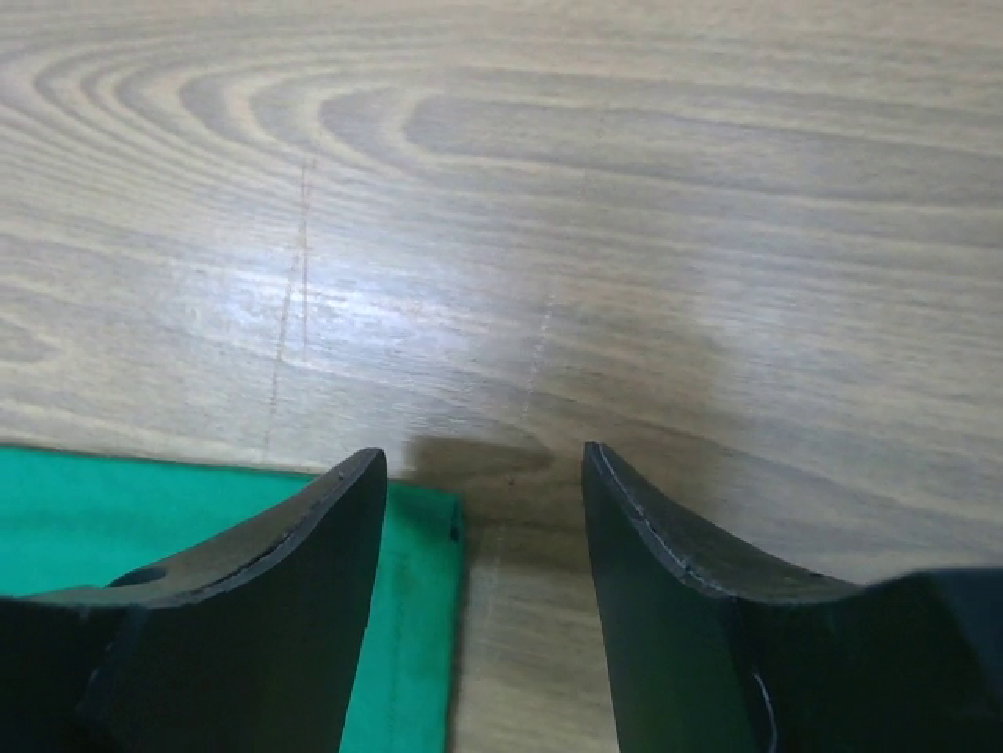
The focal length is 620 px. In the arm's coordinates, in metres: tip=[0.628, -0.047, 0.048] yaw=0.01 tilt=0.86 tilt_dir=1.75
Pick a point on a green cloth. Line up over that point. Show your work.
Green cloth: pixel (82, 521)
Going straight down, the gripper lands at: (489, 456)
Offset right in the image ≈ -0.126 m
Offset up in the image ≈ -0.023 m
Image right, in the arm's axes = (cos(yaw), sin(yaw)) = (cos(0.01), sin(0.01)) = (1.000, 0.010)
Image up, in the arm's axes = (-sin(yaw), cos(yaw)) = (-0.010, 1.000)
Move = offset right × image right + offset up × image up = -0.126 × (1.000, 0.010) + (-0.023) × (-0.010, 1.000) = (-0.126, -0.024) m
New position = tip + move = (0.628, -0.047) + (-0.126, -0.024) = (0.502, -0.071) m
Length of the move = √((-0.126)² + (-0.024)²) = 0.128 m
Lined up already (within 0.02 m)? 0.128 ≥ 0.02, so no
